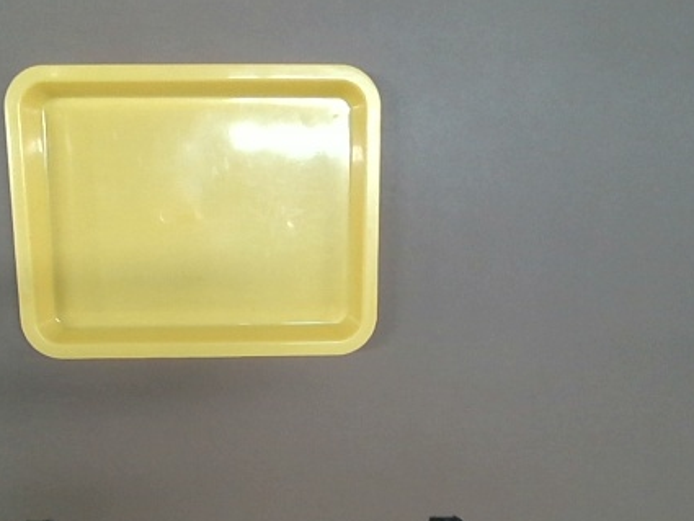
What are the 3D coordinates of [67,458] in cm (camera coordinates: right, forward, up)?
(-28.1, 60.1, -19.9)

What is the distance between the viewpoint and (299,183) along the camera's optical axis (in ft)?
1.97

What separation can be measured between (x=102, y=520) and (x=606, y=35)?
681 mm

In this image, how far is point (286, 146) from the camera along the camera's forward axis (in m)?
0.59

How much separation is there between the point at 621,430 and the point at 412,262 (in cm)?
28.3

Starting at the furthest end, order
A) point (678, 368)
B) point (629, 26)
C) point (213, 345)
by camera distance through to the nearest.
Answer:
1. point (678, 368)
2. point (629, 26)
3. point (213, 345)

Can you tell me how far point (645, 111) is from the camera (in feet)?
2.07

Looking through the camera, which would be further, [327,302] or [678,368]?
[678,368]

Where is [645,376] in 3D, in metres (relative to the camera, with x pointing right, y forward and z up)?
(0.301, 0.664, -0.119)

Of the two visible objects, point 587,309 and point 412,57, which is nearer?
point 412,57

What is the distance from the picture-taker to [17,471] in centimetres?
59.6

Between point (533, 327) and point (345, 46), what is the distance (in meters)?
0.33

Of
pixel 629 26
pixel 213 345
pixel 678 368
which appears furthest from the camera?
pixel 678 368

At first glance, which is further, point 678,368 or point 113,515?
point 678,368

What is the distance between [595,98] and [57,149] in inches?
19.84

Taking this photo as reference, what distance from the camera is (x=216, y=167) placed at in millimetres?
589

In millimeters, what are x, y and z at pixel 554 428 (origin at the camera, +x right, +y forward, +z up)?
(211, 659, -173)

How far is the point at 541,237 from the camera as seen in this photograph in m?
0.63

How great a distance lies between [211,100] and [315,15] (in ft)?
0.40

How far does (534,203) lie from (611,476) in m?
0.30

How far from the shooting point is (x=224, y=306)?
1.983 ft

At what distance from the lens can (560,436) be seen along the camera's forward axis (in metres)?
0.66

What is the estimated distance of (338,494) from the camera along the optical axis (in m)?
0.64
